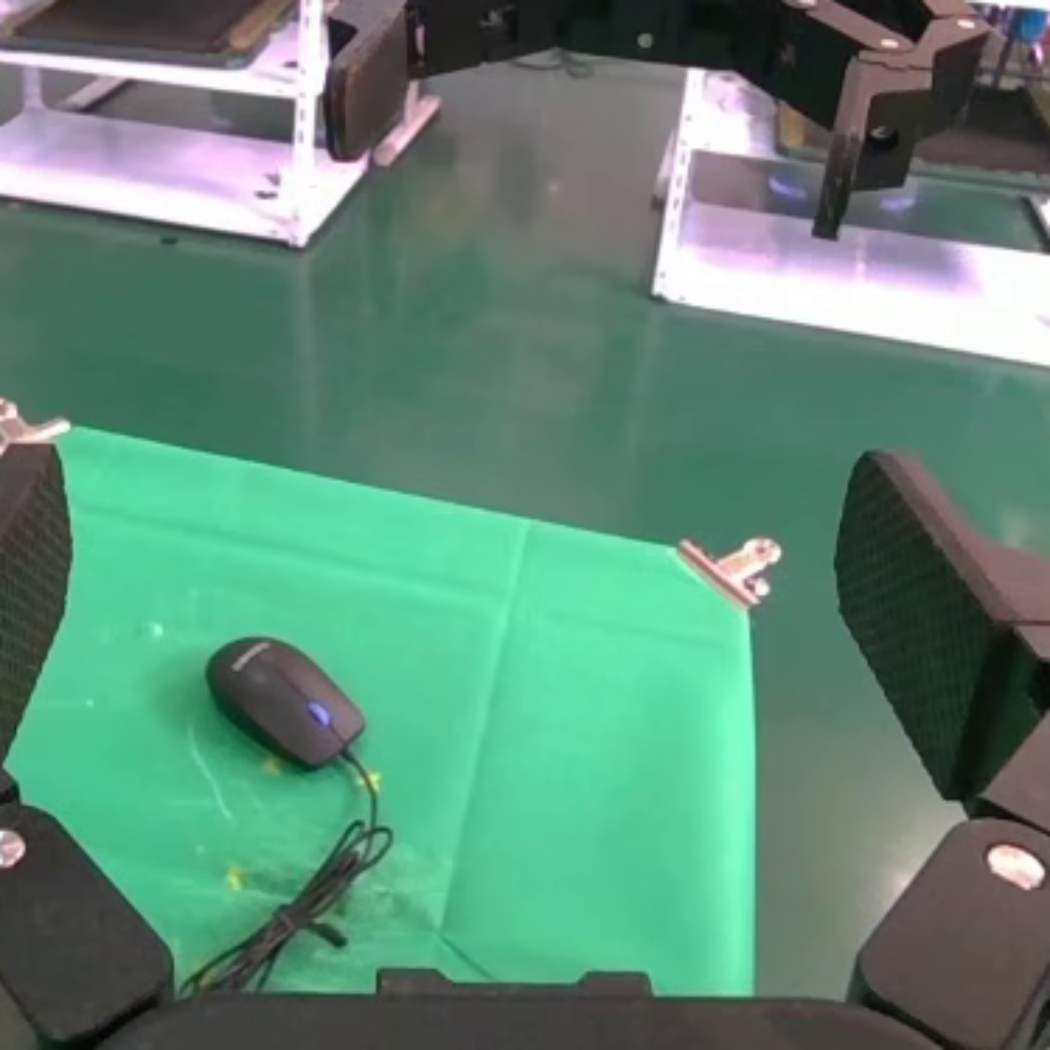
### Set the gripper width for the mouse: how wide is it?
0.052m

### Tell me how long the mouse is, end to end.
0.095m

